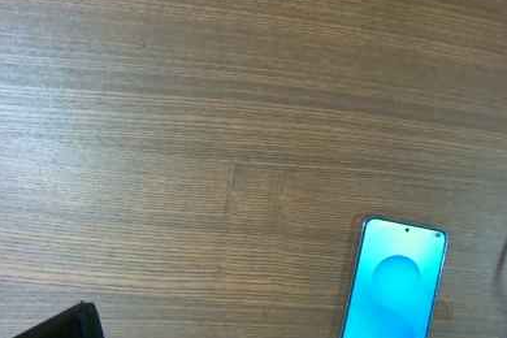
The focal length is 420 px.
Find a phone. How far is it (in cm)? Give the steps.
Position in the image: (403, 248)
Endpoints: (347, 307), (428, 324)
Size in the image = √((428 − 347)² + (324 − 307)²) = 83 px
Actual size ≈ 6.8 cm
Depth = focal length × actual size ÷ size in the image = 420 × 6.8 ÷ 83 = 34.4 cm
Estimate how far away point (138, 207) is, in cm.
30.1
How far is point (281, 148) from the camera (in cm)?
31.9
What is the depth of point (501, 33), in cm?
35.0
